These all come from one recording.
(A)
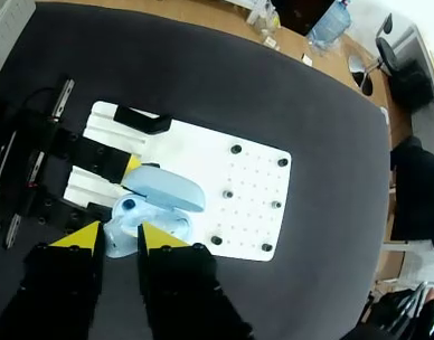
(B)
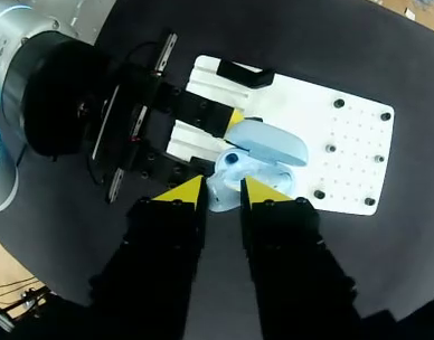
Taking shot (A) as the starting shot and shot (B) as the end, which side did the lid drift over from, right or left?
left

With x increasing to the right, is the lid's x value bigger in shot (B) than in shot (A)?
yes

